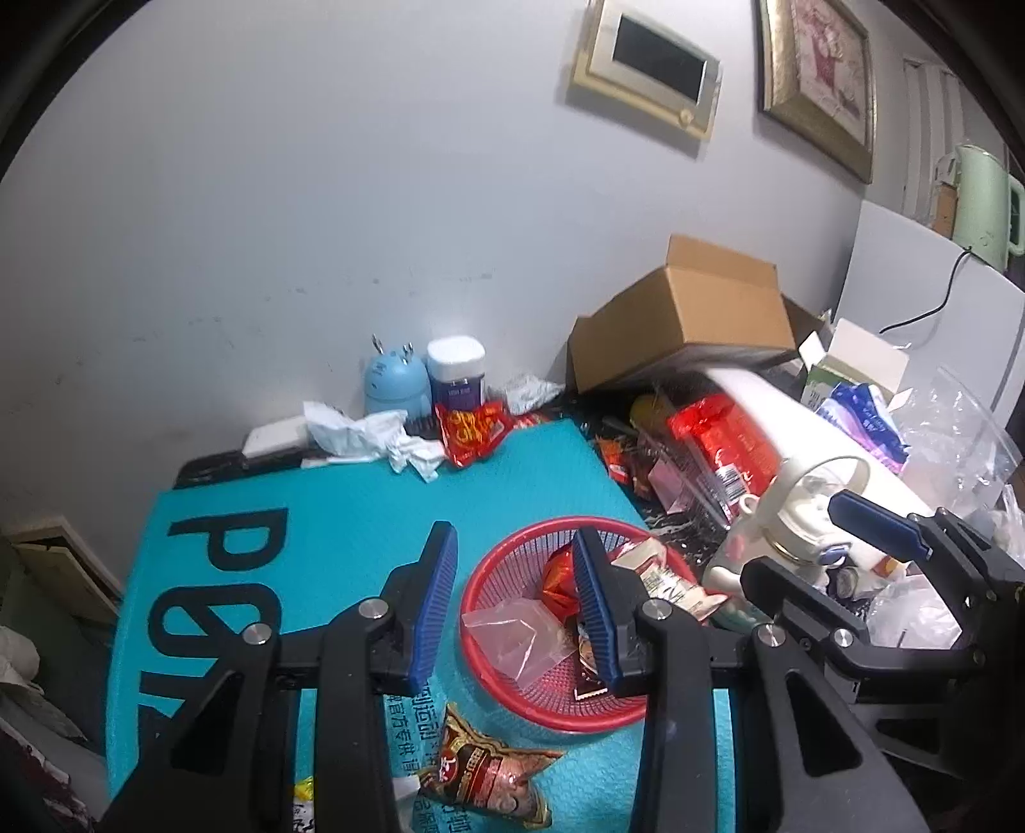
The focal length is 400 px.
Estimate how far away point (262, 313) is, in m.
0.39
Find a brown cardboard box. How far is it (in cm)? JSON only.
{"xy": [713, 305], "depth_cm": 37.1}
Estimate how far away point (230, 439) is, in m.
0.46
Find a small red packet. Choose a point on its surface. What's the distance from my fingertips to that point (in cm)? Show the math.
Where the fingertips would meet: at (510, 536), depth ≈ 13.1 cm
Small red packet: at (471, 435), depth ≈ 44.9 cm
Forward = object depth − fingertip depth = 44.9 − 13.1 = 31.8 cm
Right of the fingertips ≈ -4.4 cm
Down from the fingertips ≈ -3.3 cm
Total distance = √(forward² + right² + down²) = √(31.8² + (-4.4)² + (-3.3)²) = 32.3 cm
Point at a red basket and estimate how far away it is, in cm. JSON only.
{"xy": [510, 571], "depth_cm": 30.9}
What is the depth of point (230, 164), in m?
0.27
